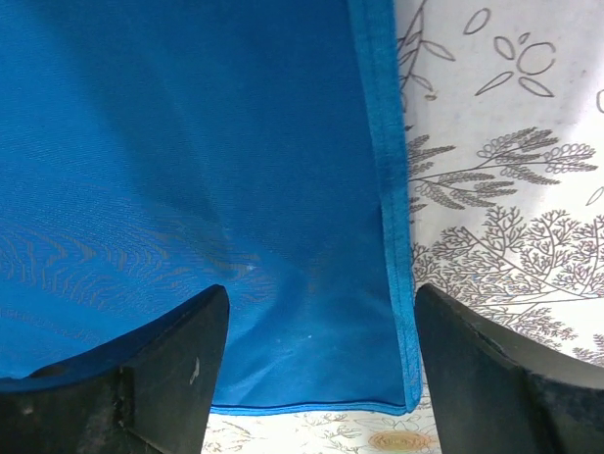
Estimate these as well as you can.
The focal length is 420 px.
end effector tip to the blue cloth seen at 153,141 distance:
73mm
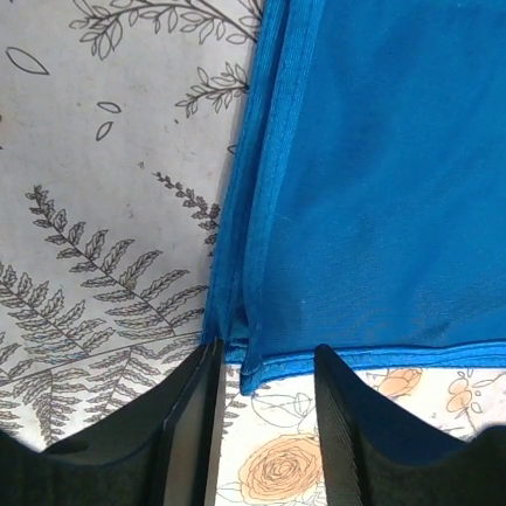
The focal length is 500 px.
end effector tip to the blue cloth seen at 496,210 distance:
91mm
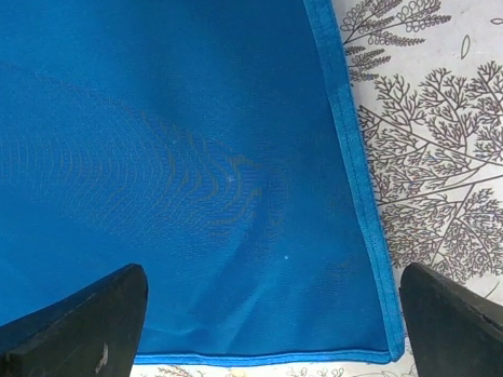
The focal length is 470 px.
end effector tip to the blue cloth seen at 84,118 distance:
108mm
